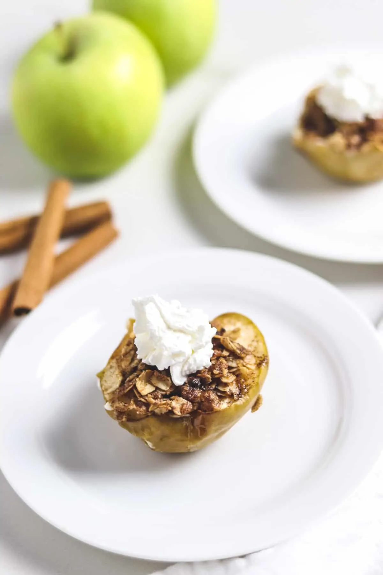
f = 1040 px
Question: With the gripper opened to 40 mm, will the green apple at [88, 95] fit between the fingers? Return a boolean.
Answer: False

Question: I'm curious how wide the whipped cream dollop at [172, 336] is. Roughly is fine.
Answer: 4 cm

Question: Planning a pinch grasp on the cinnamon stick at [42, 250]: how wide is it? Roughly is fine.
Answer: 1 cm

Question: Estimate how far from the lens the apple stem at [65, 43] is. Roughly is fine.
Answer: 54 cm

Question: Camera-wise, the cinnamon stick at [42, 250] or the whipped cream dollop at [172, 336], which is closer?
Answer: The whipped cream dollop

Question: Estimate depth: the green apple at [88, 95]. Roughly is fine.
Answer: 52 cm

